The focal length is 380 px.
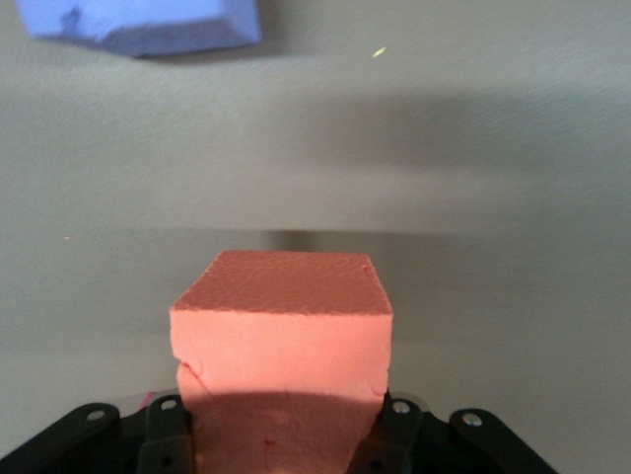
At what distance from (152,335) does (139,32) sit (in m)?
0.160

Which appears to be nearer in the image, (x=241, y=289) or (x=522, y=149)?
(x=241, y=289)

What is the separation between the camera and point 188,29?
126 mm

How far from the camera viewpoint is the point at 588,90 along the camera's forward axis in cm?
16.6

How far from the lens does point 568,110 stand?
169 mm

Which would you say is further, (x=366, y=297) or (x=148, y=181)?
(x=148, y=181)

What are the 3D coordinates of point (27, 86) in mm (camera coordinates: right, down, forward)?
(-135, -72, 176)

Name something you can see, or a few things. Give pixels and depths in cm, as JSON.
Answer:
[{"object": "purple-blue cube", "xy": [147, 26], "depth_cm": 11.8}, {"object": "orange block", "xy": [281, 330], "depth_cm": 9.7}]

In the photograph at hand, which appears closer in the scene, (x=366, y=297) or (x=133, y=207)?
(x=366, y=297)

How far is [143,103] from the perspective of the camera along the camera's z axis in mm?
176

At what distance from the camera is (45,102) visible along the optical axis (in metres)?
0.178

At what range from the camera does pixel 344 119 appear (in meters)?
0.175

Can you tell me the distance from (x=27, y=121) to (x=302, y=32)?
13.8cm

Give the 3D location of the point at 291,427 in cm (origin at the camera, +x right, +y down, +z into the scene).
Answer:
(-0.8, 5.2, 10.7)

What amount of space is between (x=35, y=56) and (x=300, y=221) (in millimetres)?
141

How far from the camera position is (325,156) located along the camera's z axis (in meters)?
0.181

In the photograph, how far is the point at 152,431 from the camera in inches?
3.94

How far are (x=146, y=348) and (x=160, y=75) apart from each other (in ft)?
0.490
